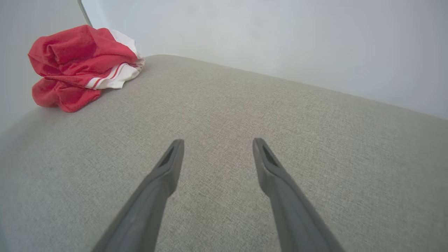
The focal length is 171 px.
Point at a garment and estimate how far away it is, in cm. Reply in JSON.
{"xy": [76, 59], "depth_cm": 34.6}
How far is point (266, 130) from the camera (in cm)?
23.4
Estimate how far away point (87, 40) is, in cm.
34.1
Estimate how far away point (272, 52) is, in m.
0.503
